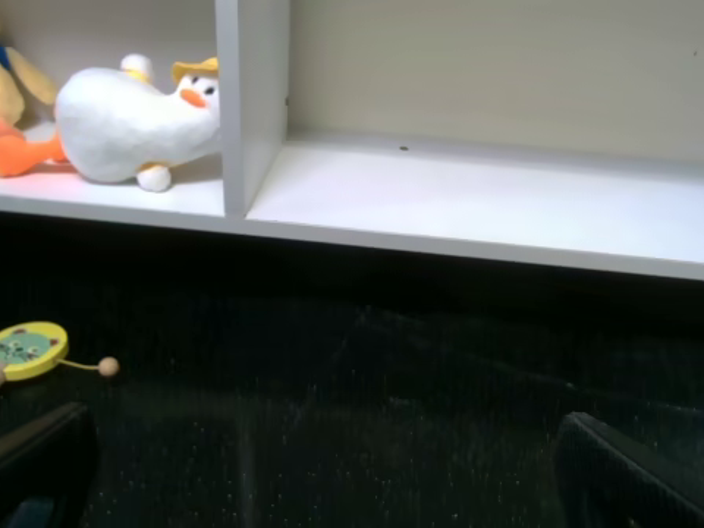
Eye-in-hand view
[request] More than 600 mm between the camera and the spot at <518, 62>? Reply YES or NO.
[reply] NO
[request] More than 100 mm between the camera and the spot at <219, 354>? Reply YES or NO.
[reply] YES
[request] More than 100 mm between the camera and the spot at <96, 505>? Reply YES or NO.
[reply] YES
[request] More than 810 mm between the camera and the spot at <223, 345>? Reply YES or NO.
[reply] NO
[request] More than 740 mm between the camera and the spot at <415, 402>? Reply YES or NO.
[reply] NO
[request] More than 100 mm between the camera and the spot at <404, 236>? Reply YES or NO.
[reply] YES
